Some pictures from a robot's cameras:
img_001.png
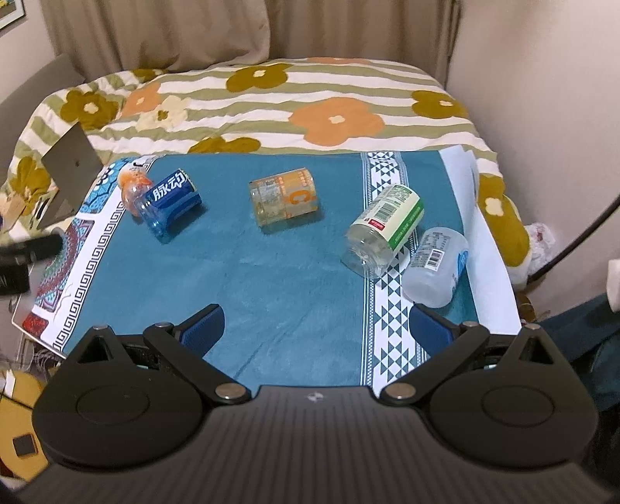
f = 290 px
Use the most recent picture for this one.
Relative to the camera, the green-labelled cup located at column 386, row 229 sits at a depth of 30.5 centimetres.
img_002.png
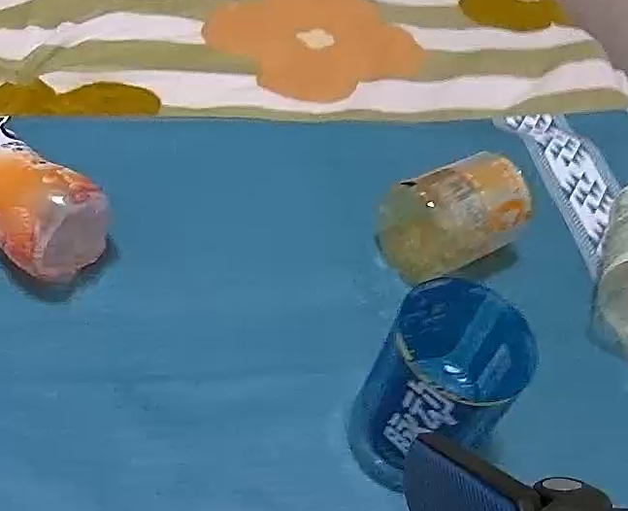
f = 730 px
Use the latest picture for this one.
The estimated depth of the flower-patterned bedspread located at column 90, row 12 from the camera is 92.9 centimetres.
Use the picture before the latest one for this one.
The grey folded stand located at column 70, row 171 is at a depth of 69.5 centimetres.
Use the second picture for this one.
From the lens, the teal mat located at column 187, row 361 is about 38.8 centimetres away.
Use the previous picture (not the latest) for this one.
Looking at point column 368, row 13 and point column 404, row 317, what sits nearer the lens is point column 404, row 317.
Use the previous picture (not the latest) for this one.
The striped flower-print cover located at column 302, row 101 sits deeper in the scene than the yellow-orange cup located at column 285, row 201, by 52.1 centimetres.
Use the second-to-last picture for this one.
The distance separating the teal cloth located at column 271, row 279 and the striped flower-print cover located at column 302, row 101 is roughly 73.7 centimetres.
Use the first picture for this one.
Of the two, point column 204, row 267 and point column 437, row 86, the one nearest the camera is point column 204, row 267.
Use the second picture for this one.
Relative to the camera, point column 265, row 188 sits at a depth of 47.4 centimetres.
